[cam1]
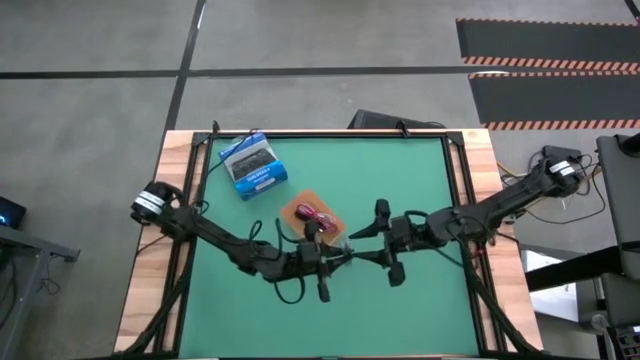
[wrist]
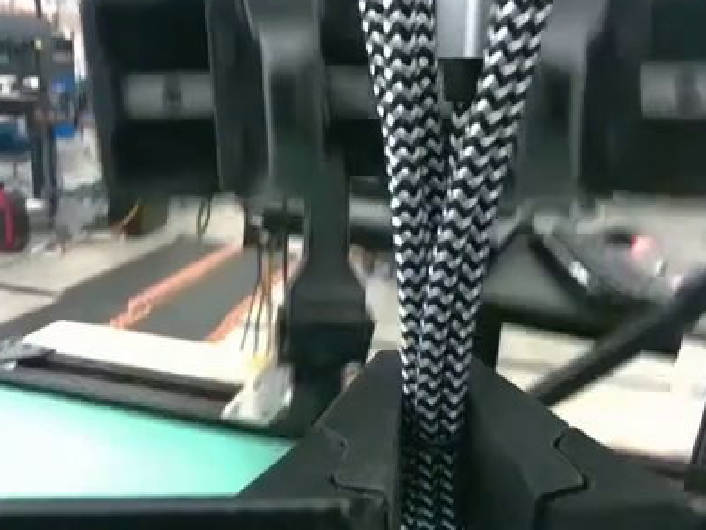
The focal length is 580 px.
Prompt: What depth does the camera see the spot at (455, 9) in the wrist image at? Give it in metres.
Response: 0.074

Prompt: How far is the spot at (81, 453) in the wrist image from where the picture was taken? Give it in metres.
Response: 0.603

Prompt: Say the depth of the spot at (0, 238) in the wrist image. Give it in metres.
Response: 4.226

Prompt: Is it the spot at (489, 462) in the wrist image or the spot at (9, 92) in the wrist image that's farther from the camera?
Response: spot at (9, 92) in the wrist image

